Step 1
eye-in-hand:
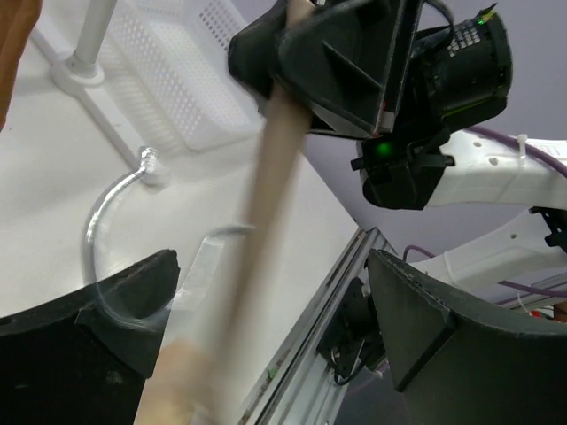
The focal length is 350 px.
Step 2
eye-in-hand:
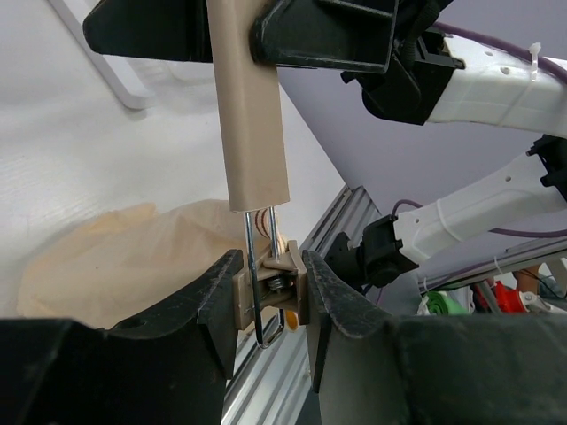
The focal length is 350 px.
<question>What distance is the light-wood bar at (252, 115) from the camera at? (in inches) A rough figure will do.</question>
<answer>5</answer>
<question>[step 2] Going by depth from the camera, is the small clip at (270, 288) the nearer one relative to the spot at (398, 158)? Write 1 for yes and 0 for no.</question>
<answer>1</answer>
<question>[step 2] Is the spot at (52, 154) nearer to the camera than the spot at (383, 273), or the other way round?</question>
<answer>spot at (52, 154)</answer>
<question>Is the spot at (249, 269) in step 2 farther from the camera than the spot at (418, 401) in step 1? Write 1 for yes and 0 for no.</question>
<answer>1</answer>
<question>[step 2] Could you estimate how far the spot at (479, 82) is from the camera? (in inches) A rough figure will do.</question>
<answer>11</answer>
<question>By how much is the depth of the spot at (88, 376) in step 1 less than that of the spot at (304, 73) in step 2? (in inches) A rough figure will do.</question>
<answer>27</answer>
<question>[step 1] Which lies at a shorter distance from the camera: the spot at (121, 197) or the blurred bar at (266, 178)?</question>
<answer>blurred bar at (266, 178)</answer>
